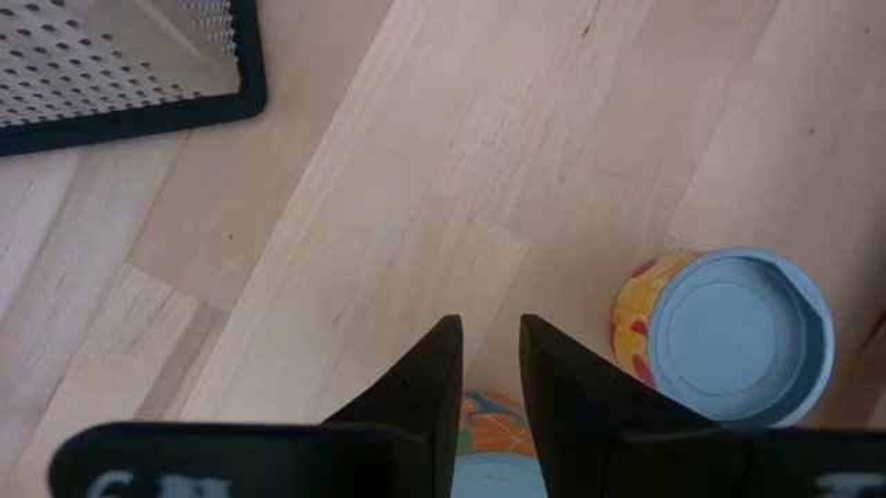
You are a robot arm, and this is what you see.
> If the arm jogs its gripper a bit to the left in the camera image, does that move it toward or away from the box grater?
Toward
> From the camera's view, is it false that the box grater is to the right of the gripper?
Yes
